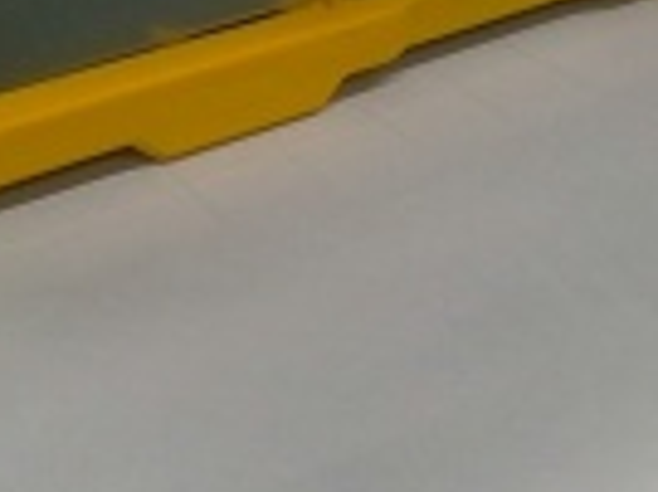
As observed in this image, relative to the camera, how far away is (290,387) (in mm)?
208

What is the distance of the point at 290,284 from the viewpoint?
0.233 m

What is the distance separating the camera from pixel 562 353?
8.58 inches

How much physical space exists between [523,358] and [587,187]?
67 millimetres

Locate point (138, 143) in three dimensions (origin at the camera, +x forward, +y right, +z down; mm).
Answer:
(263, -48, -26)

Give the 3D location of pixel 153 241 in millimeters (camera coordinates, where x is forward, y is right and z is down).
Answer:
(245, -41, -1)

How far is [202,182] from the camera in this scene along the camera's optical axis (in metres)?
0.265

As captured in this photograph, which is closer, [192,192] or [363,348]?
[363,348]

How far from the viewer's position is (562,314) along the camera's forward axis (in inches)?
8.98

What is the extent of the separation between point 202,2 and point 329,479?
0.132 metres

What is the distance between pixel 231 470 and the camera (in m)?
0.191

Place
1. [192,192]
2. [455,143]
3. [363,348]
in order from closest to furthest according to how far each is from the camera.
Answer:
[363,348] < [192,192] < [455,143]

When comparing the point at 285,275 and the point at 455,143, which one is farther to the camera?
the point at 455,143

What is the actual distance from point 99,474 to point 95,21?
11.4cm

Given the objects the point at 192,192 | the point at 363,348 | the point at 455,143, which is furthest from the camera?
the point at 455,143

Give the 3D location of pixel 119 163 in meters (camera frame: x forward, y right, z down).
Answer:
(0.270, -0.054, -0.021)

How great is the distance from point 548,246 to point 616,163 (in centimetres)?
4.2

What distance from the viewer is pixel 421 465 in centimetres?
19.3

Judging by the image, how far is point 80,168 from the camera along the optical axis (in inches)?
10.55

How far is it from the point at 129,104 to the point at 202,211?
1.24 inches

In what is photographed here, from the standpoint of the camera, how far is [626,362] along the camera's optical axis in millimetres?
216
